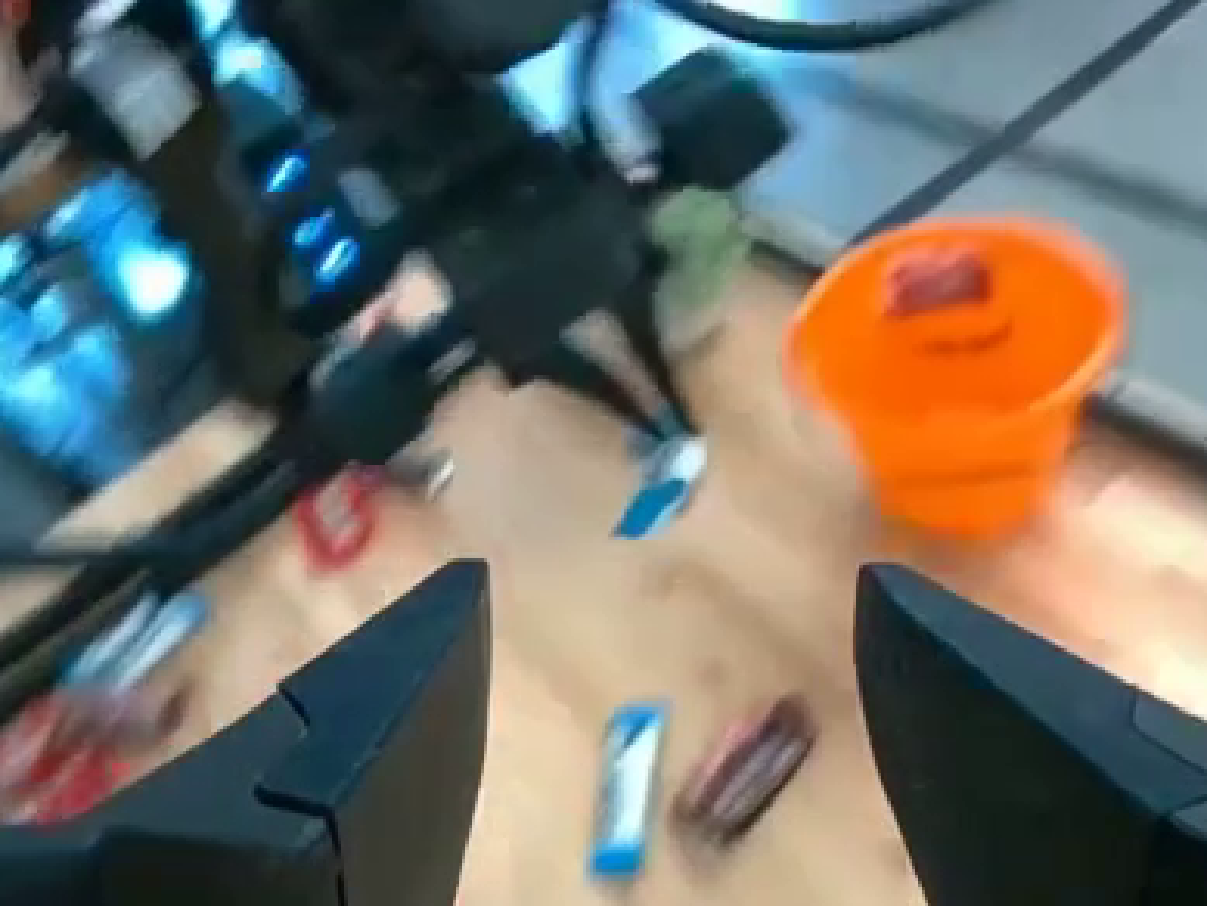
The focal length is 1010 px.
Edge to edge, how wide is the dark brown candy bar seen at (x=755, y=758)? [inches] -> My estimate is 1.6in.
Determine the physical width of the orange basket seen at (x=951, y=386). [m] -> I'd estimate 0.164m.
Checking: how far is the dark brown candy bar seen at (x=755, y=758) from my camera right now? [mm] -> About 535mm.
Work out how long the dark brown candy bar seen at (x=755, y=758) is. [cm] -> It's about 8.9cm long.
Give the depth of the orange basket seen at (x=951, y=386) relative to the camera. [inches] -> The depth is 25.4in.
